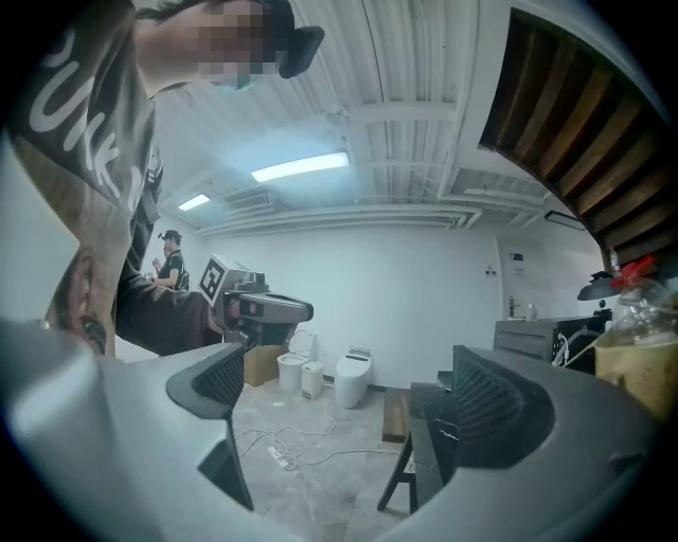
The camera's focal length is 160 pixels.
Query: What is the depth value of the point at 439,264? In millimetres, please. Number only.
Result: 2140
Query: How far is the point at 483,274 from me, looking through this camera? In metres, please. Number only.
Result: 1.903
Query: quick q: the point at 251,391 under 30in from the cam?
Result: Nope.
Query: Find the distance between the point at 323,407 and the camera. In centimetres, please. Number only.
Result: 146.1
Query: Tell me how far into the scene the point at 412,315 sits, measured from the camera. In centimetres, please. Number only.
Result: 207.7
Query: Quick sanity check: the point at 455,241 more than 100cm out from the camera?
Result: Yep.
